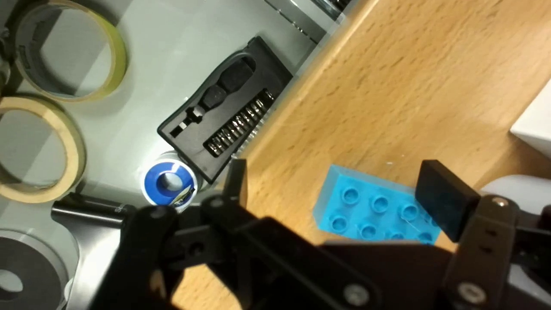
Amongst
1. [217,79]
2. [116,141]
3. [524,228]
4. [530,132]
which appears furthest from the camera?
[116,141]

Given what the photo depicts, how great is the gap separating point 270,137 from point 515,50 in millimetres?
134

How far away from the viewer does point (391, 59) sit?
0.16m

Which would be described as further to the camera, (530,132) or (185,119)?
(185,119)

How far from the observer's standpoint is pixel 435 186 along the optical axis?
14.5 cm

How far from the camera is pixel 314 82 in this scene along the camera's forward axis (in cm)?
16.1

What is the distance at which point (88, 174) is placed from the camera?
323mm

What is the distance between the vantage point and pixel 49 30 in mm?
286

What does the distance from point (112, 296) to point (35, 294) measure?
1.223 ft

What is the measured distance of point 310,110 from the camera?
165 mm

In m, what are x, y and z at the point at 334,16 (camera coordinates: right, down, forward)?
(0.044, -0.108, 0.245)

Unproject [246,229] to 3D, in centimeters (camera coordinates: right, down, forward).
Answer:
(-0.9, 2.1, 9.1)

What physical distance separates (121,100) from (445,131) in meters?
0.28

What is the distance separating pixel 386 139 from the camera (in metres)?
0.17

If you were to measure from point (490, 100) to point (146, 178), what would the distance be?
11.30 inches

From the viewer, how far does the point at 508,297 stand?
0.248ft

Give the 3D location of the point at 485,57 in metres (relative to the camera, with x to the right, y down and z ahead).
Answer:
(0.108, -0.051, 0.163)

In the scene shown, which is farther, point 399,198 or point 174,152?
point 174,152

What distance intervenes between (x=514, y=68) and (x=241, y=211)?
0.16 m

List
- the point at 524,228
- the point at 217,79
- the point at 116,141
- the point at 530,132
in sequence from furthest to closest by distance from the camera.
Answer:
the point at 116,141
the point at 217,79
the point at 530,132
the point at 524,228

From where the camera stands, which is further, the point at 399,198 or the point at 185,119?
the point at 185,119

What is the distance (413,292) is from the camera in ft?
0.26

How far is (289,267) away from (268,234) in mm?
14
